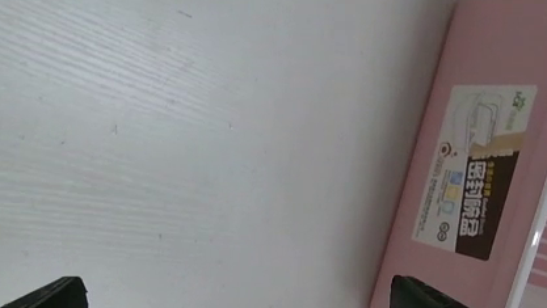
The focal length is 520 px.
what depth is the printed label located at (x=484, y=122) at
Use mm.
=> 445 millimetres
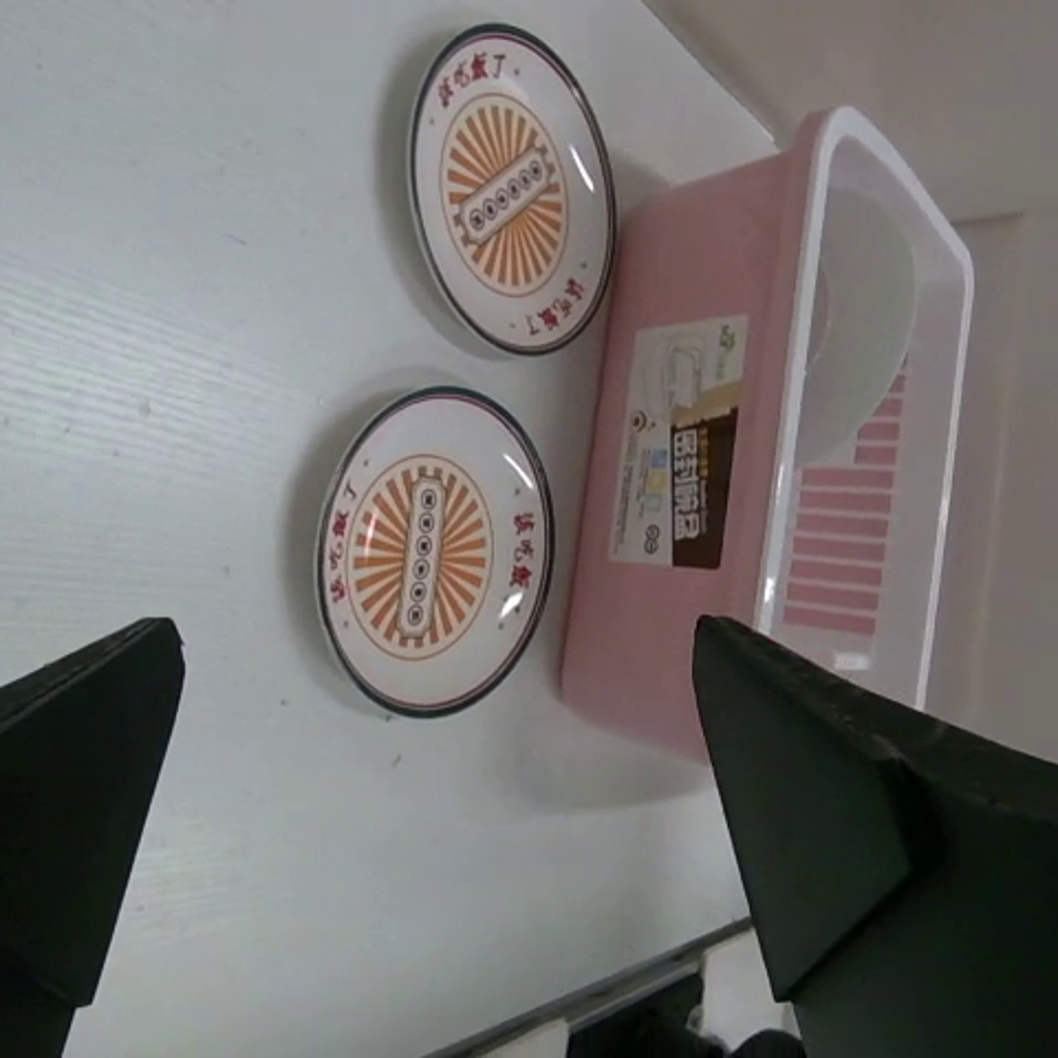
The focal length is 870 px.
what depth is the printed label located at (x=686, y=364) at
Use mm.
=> 521 millimetres
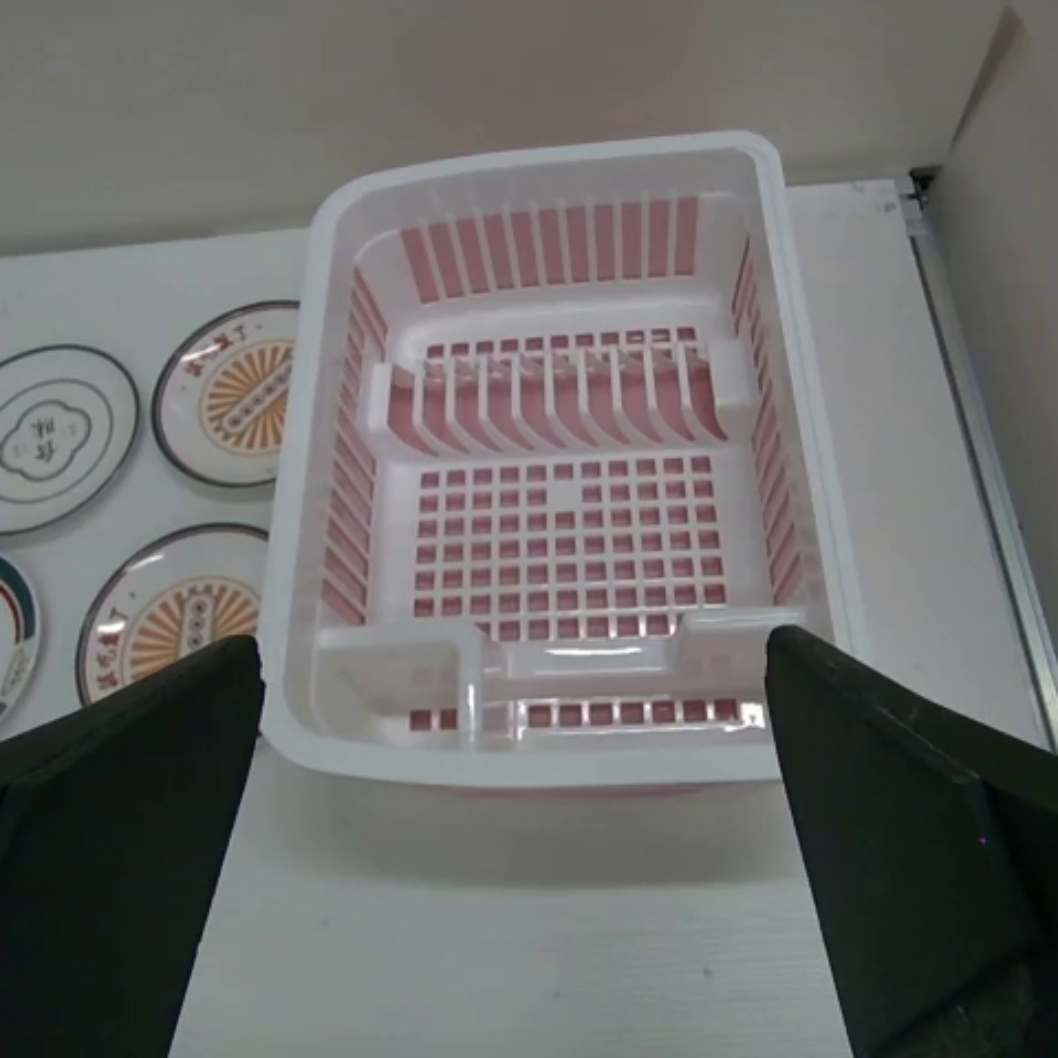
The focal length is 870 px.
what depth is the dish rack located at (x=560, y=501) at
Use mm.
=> 628 millimetres
